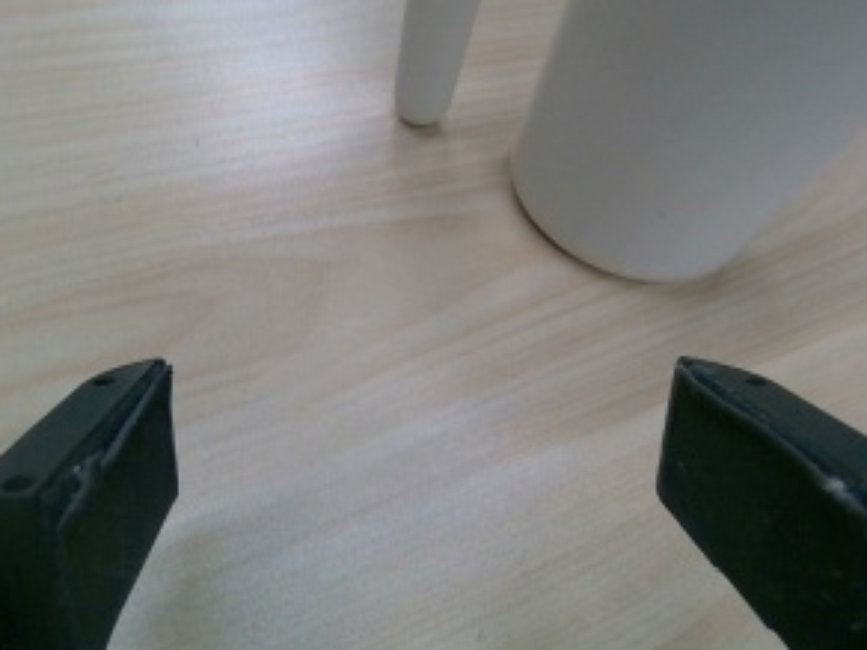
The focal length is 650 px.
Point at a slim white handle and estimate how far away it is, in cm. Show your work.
Location: (434, 54)
Endpoints: (400, 54), (461, 65)
Size in the image = √((461 − 400)² + (65 − 54)²) = 62 px
True size ≈ 1.7 cm
Depth = focal length × true size / size in the image = 650 × 1.7 / 62 = 17.8 cm
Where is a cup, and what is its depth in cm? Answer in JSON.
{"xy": [711, 123], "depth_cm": 13.0}
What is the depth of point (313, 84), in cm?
20.3
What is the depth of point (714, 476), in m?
0.084
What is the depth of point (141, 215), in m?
0.168
